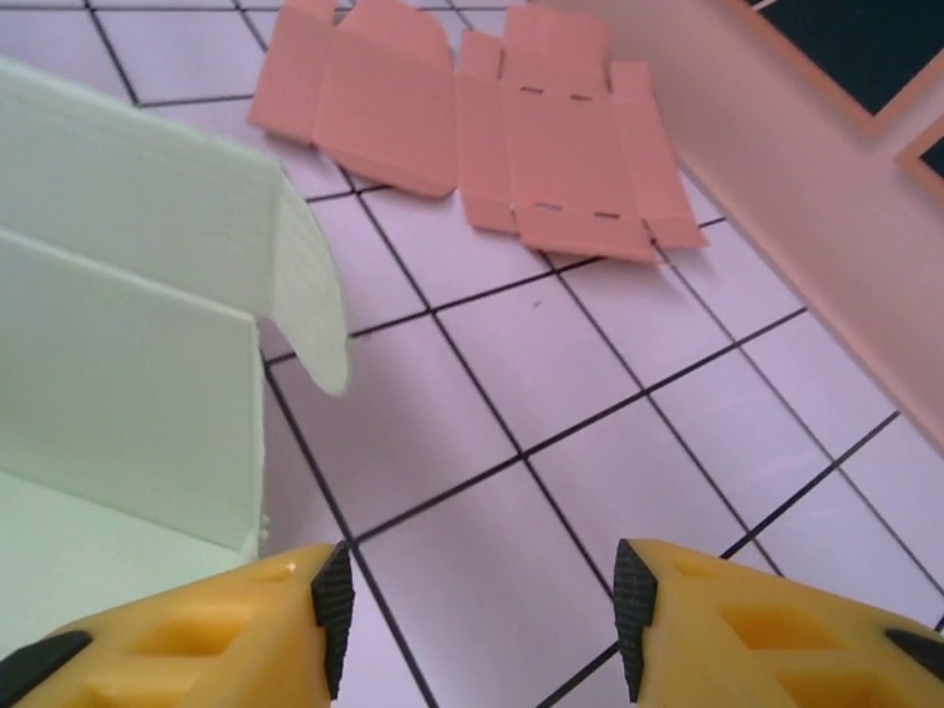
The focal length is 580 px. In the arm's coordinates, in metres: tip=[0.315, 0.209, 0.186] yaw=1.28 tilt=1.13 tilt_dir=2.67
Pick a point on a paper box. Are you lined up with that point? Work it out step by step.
Paper box: pixel (152, 235)
Spot straight below the gripper: (332, 699)
Error right in the picture ≈ -0.069 m
Error up in the picture ≈ 0.065 m
Picture right, in the arm's axes = (cos(yaw), sin(yaw)) = (cos(1.28), sin(1.28)) = (0.287, 0.958)
Picture up, in the arm's axes = (-sin(yaw), cos(yaw)) = (-0.958, 0.287)
Move = error right · picture right + error up · picture up = -0.069 · (0.287, 0.958) + 0.065 · (-0.958, 0.287) = (-0.082, -0.047) m
Goal = tip + move = (0.315, 0.209) + (-0.082, -0.047) = (0.233, 0.162) m
Distance to move = √((-0.082)² + (-0.047)²) = 0.095 m
Lined up (within 0.02 m)? 0.095 ≥ 0.02, so no
